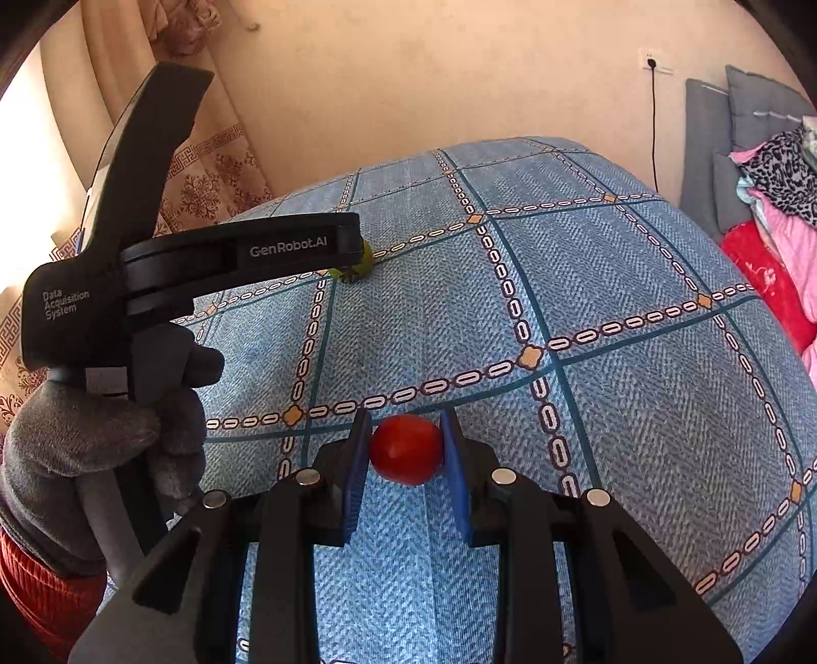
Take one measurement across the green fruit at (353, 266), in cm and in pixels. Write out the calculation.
Real size ≈ 3.0 cm
Edges: (339, 279), (372, 251)
Apparent size = sqrt((372 - 339)^2 + (279 - 251)^2) = 43 px
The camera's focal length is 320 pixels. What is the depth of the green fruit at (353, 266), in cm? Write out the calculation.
Depth = focal length * real size / apparent size = 320 * 3.0 / 43 = 22.3 cm
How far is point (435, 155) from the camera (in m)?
0.376
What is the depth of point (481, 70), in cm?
70.0
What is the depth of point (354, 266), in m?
0.210
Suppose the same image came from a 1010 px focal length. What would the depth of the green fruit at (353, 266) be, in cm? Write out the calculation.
Depth = focal length * real size / apparent size = 1010 * 3.0 / 43 = 70.5 cm
